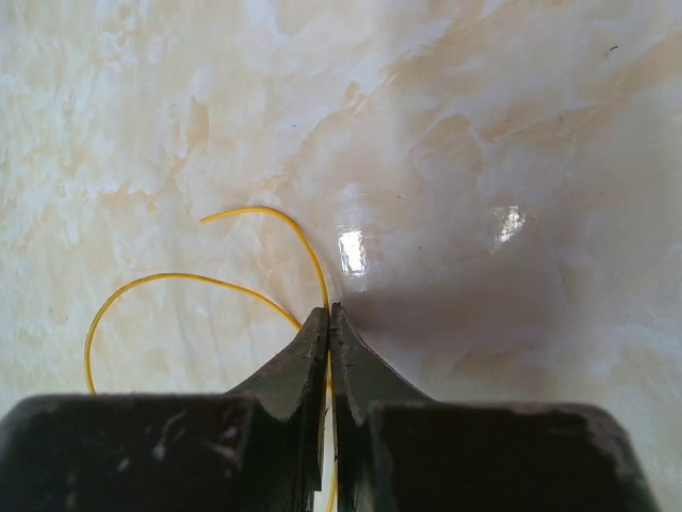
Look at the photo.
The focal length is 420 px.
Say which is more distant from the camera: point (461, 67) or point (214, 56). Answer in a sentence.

I'd go with point (214, 56).

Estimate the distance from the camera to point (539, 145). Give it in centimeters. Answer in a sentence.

It's about 10.9 cm away.

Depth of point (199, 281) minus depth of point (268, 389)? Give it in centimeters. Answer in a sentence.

Point (199, 281) is farther by 11.5 cm.

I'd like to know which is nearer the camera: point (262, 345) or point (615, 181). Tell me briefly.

Going with point (615, 181).

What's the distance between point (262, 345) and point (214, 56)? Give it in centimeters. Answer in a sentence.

It comes to 12.1 cm.

